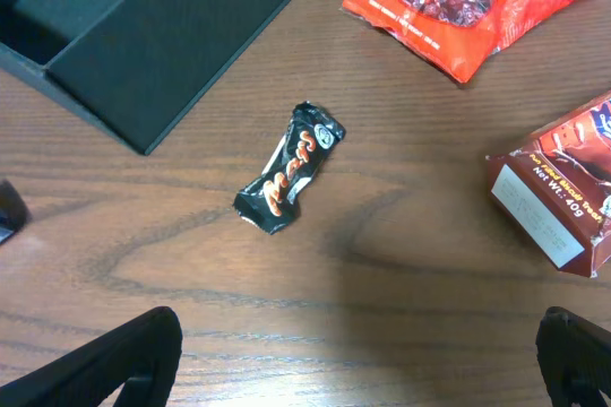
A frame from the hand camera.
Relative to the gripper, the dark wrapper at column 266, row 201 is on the left.
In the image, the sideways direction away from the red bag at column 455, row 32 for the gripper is left.
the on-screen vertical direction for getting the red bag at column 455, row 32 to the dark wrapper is down
